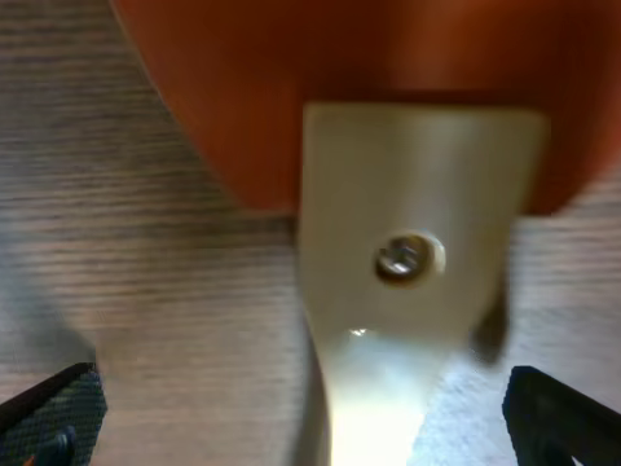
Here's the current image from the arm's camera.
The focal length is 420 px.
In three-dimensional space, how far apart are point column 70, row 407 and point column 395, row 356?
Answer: 2.5 inches or so.
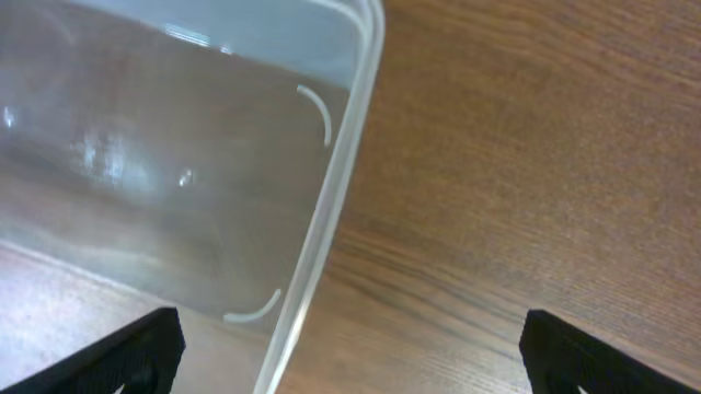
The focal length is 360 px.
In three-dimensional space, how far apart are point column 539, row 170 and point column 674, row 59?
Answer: 3.8 inches or so.
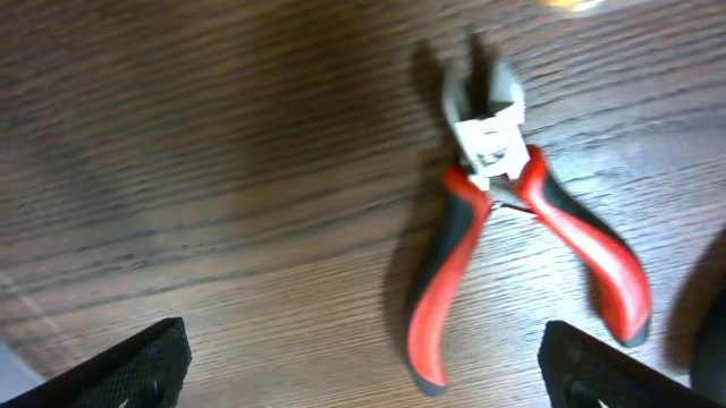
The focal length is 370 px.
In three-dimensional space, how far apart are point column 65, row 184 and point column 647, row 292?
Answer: 6.7 inches or so.
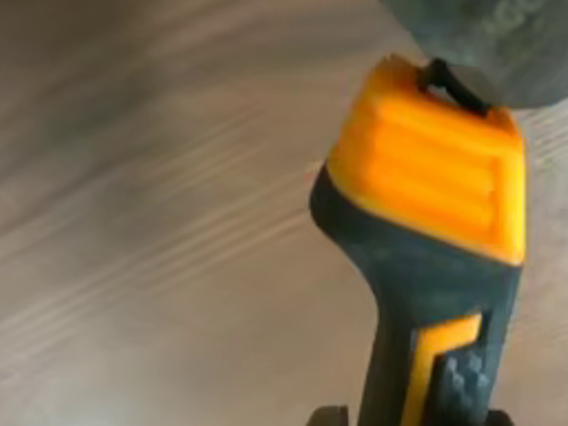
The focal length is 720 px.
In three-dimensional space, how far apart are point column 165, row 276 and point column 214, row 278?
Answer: 0.4 inches or so.
